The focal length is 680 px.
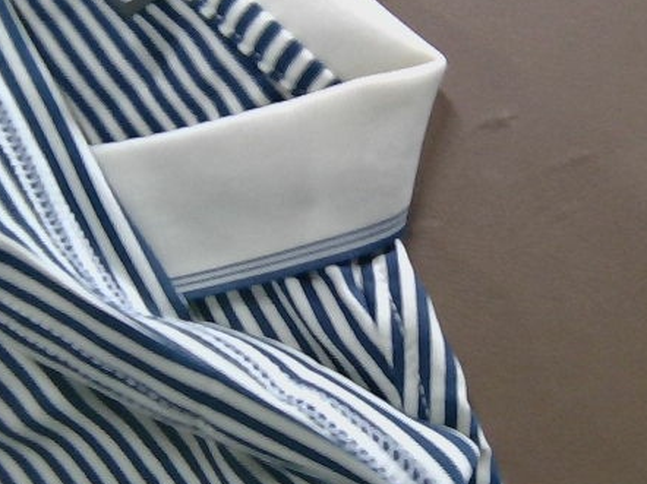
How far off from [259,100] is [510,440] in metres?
0.102

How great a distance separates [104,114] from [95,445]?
0.086m

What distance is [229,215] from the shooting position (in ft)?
0.545

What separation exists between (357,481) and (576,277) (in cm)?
6.9

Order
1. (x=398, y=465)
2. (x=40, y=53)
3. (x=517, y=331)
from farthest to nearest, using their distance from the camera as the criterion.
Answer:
(x=40, y=53), (x=517, y=331), (x=398, y=465)

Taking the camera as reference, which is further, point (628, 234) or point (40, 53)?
point (40, 53)

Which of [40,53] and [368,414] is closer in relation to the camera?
[368,414]

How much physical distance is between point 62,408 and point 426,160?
112 mm

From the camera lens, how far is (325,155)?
0.159 m

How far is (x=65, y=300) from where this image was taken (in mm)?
155

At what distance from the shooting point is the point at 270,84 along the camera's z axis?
0.167 metres

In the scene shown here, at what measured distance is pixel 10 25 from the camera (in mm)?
181

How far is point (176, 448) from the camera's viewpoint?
0.170 metres

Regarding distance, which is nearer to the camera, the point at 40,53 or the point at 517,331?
the point at 517,331

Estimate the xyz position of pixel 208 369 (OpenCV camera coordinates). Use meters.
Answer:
(-0.025, 0.027, 0.146)

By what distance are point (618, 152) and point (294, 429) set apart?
9.7 centimetres

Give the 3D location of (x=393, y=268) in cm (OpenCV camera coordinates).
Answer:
(1.6, 0.6, 15.8)

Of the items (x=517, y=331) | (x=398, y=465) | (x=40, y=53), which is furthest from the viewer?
(x=40, y=53)

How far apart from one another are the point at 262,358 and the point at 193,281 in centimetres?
2.9

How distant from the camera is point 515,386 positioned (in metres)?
0.158

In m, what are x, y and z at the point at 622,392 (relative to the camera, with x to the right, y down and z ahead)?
(0.069, 0.035, 0.153)

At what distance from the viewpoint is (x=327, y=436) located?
0.139 meters

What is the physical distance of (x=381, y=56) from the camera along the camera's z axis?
0.523 feet
